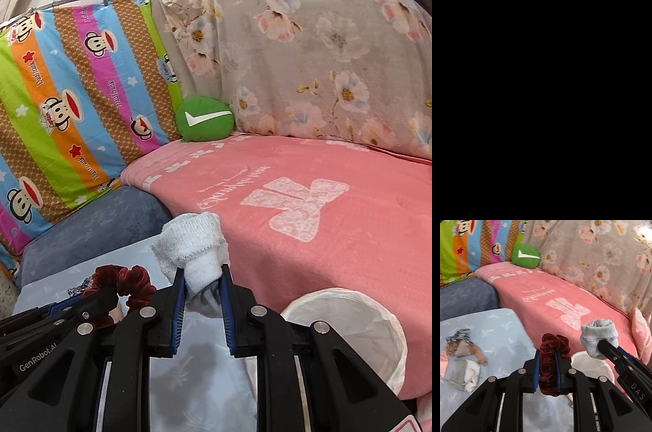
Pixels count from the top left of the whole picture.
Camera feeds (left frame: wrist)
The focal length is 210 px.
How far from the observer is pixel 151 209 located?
798 millimetres

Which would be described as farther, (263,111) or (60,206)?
(263,111)

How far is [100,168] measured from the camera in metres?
0.935

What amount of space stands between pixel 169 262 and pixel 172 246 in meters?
0.011

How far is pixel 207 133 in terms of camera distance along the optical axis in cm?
114.8

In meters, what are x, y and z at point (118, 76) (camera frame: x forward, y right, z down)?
(0.808, -0.497, -0.742)

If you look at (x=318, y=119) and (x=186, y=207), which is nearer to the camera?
(x=186, y=207)

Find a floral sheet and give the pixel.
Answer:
[335,67]

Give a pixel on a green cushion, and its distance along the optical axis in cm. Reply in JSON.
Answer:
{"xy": [206, 120], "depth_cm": 112.5}

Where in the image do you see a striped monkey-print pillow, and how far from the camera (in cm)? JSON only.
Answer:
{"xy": [46, 126], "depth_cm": 63.9}

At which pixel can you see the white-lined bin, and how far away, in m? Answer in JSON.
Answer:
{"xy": [348, 329], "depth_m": 0.293}

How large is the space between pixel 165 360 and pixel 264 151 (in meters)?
0.804

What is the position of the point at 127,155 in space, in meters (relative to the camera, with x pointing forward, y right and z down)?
(1.027, -0.482, -0.339)

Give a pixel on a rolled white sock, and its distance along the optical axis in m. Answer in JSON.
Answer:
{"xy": [194, 249], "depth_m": 0.107}

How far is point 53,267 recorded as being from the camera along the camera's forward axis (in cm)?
55.8

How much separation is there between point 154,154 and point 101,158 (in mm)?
305

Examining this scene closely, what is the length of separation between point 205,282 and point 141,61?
125.1cm

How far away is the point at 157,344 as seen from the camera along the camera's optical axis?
0.062 metres

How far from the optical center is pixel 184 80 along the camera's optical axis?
108.3 cm

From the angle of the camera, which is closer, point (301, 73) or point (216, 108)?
point (301, 73)

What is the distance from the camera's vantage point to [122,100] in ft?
2.896

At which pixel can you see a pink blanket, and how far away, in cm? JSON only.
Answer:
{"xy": [335, 216], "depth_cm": 40.7}

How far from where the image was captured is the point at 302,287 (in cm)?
35.6
